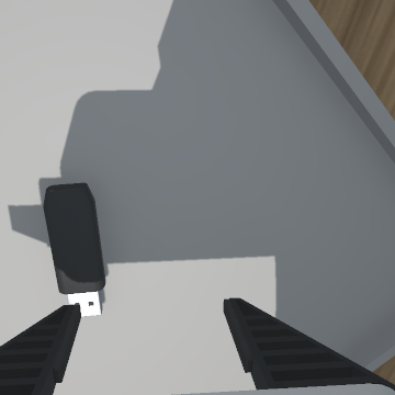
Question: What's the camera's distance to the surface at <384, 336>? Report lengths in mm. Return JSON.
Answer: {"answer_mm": 160}

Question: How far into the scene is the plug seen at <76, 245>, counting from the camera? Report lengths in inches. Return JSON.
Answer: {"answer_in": 5}

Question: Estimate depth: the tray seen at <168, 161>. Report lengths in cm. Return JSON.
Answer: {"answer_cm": 12}

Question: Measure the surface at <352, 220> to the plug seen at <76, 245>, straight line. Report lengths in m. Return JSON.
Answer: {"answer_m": 0.11}

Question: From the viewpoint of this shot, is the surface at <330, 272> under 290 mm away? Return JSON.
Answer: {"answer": true}

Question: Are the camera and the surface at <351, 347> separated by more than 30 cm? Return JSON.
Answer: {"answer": false}

